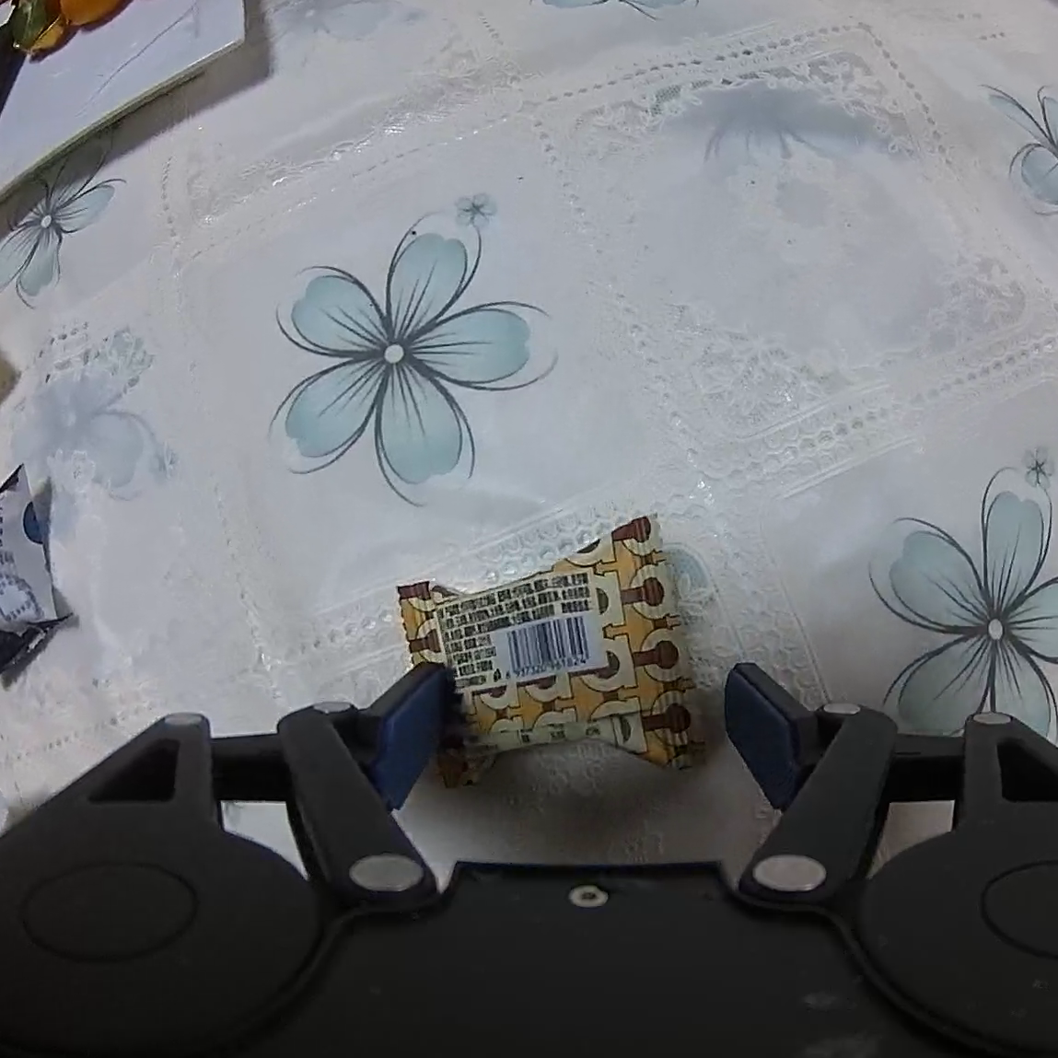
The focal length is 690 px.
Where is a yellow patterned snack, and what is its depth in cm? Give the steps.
Pixel: (576, 650)
Endpoints: (459, 695), (684, 636)
Apparent span = √((684 - 459)² + (695 - 636)²) = 233 px
Physical span ≈ 5.3 cm
Depth = focal length × physical span / apparent span = 690 × 5.3 / 233 = 15.7 cm
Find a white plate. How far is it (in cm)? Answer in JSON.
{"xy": [162, 39], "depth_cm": 20.6}
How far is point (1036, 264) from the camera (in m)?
0.180
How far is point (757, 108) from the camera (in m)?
0.192
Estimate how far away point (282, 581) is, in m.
0.171
